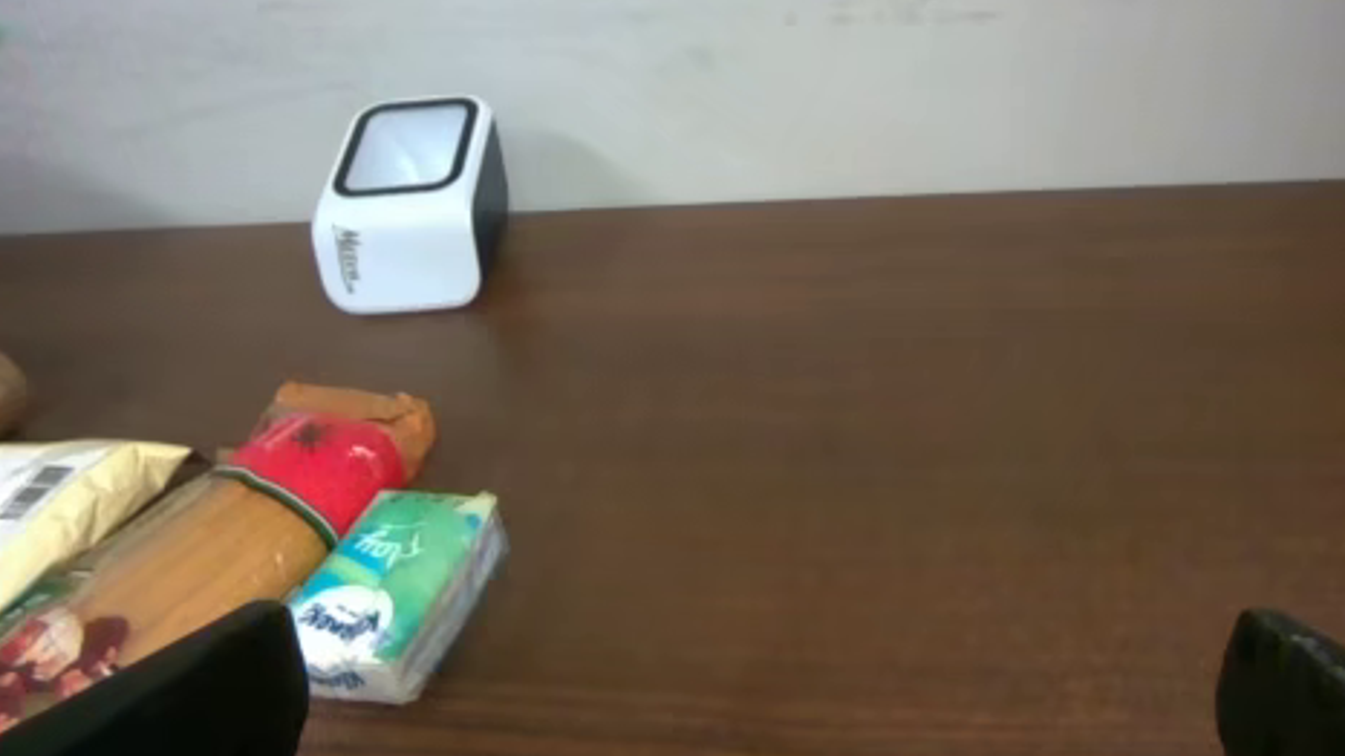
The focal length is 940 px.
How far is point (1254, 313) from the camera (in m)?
0.469
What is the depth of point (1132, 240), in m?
0.546
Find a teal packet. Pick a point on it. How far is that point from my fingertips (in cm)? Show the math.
Where the fingertips would meet: pixel (754, 655), depth ≈ 9.5 cm
Teal packet: pixel (382, 604), depth ≈ 30.0 cm
Ahead = object depth − fingertip depth = 30.0 − 9.5 = 20.5 cm
Right of the fingertips ≈ -12.0 cm
Down from the fingertips ≈ 6.0 cm
Distance = √(ahead² + right² + down²) = √(20.5² + (-12.0)² + 6.0²) = 24.5 cm
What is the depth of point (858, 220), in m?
0.599
